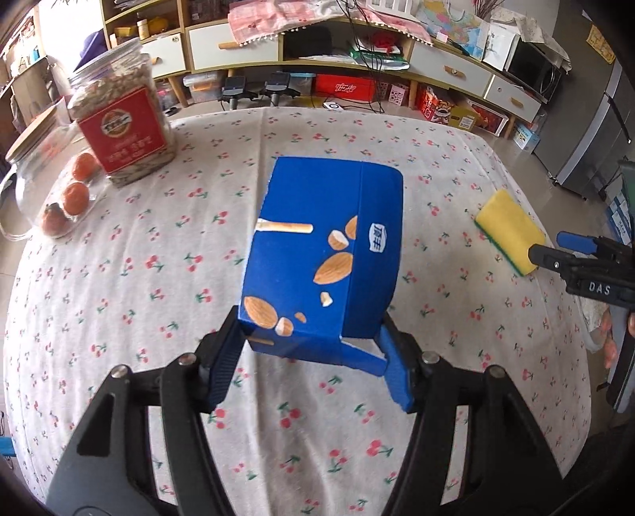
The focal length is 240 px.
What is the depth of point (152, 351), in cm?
13.4
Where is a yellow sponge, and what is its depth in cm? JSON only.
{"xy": [501, 219], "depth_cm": 18.3}
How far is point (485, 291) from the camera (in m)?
0.175
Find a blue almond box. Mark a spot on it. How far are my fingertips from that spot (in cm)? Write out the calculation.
Where the fingertips would meet: at (306, 313), depth: about 13.1 cm
Blue almond box: at (322, 266), depth: about 10.2 cm
Ahead = object depth - fingertip depth = 10.2 - 13.1 = -2.9 cm
Right of the fingertips: about 0.7 cm
Down from the fingertips: about -2.8 cm
Straight-line distance = sqrt(ahead^2 + right^2 + down^2) = sqrt((-2.9)^2 + 0.7^2 + (-2.8)^2) = 4.1 cm
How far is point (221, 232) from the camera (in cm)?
18.5
